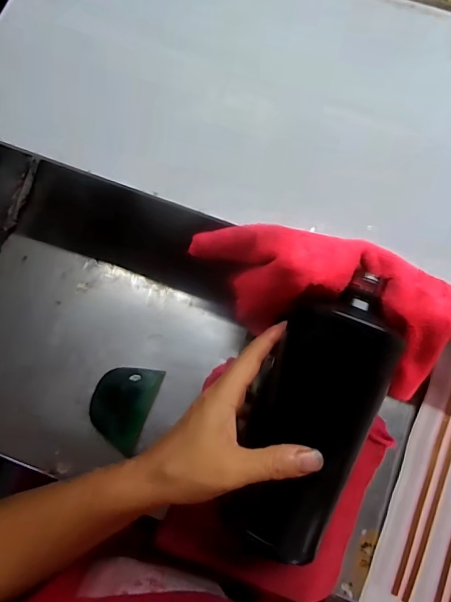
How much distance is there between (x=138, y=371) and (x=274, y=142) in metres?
0.261

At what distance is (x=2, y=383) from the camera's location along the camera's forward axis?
15.77 inches

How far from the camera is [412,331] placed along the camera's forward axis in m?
0.286

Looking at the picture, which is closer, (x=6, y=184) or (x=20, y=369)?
(x=20, y=369)

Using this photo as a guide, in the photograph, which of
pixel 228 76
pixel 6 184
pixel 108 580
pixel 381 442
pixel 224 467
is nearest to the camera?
pixel 224 467

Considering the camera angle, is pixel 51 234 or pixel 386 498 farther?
pixel 51 234

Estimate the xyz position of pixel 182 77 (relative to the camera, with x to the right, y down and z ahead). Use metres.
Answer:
(-0.042, -0.216, 0.404)

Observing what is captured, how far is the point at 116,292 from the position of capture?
42.5 cm

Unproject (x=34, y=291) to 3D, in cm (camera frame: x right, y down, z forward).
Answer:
(-20.0, -0.9, 42.6)

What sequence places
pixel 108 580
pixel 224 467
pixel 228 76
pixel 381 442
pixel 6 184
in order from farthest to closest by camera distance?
pixel 6 184
pixel 228 76
pixel 381 442
pixel 108 580
pixel 224 467

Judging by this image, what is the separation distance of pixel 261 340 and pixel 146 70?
283 millimetres

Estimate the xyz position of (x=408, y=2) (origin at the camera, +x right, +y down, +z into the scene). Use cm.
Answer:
(15.6, -25.4, 36.3)

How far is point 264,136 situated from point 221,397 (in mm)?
267

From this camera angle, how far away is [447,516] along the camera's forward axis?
1.238 feet

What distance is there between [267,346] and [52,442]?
233 millimetres

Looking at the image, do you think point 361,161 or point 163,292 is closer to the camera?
point 361,161

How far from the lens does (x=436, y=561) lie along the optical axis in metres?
0.369

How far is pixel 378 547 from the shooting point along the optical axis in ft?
1.215

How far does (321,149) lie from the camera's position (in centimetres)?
40.0

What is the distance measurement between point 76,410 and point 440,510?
0.349 metres

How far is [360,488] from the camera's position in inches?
13.85

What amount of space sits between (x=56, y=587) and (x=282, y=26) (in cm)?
49.1

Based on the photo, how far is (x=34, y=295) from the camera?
1.395ft
